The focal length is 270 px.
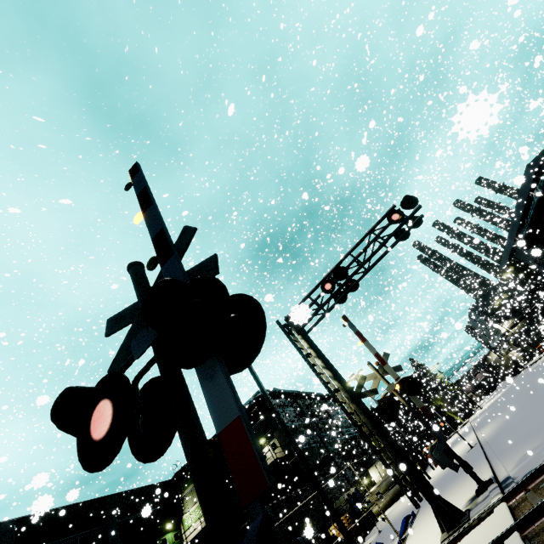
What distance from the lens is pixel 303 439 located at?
6480mm

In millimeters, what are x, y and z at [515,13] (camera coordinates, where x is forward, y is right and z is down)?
(7625, 6827, -7256)

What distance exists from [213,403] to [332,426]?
43.6 m

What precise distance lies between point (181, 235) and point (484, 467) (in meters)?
15.0

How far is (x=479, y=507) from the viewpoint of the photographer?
7.75 m

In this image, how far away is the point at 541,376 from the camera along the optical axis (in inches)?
1019

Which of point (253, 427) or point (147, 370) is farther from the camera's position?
point (253, 427)

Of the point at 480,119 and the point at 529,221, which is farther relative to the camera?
the point at 529,221

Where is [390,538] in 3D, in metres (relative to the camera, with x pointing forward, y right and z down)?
(14.44, 6.29, 14.14)

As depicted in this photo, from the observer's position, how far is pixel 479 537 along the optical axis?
242 inches

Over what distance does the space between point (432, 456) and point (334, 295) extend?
6673 mm

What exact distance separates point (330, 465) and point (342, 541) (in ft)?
43.1

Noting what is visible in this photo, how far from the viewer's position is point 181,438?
202 centimetres

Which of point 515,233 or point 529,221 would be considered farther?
point 515,233

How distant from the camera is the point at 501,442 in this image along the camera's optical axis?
14766 mm

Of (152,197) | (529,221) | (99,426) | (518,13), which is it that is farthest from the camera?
(529,221)

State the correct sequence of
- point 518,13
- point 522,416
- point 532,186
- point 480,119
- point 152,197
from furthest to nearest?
point 522,416, point 532,186, point 518,13, point 152,197, point 480,119

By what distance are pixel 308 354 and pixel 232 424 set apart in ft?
34.5

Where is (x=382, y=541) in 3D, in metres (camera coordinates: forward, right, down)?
(15.41, 6.28, 15.24)

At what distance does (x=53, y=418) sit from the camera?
88.0 inches

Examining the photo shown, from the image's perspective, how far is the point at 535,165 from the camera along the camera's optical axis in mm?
22094

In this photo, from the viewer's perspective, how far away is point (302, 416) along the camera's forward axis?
114ft

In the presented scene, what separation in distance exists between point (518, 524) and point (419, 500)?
4.47 metres
